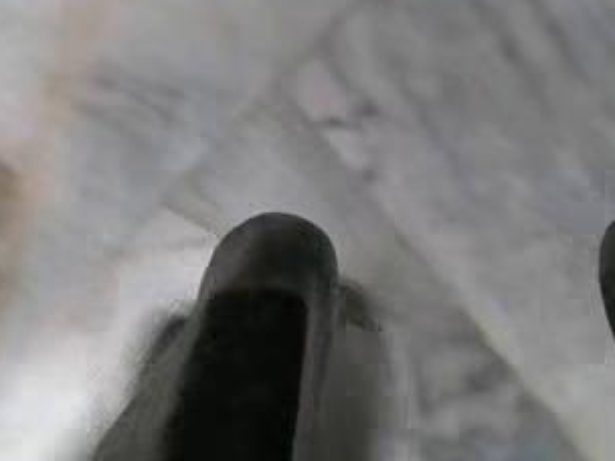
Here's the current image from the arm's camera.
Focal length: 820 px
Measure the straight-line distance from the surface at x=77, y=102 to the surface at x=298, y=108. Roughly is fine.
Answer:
approximately 0.17 meters
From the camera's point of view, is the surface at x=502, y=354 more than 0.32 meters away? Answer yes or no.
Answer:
yes
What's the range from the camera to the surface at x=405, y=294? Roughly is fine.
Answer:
approximately 0.64 meters
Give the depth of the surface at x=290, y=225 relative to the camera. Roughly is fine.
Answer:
approximately 0.10 meters
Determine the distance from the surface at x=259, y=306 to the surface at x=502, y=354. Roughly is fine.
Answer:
approximately 0.60 meters
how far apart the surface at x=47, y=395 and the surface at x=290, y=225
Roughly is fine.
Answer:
approximately 0.58 meters
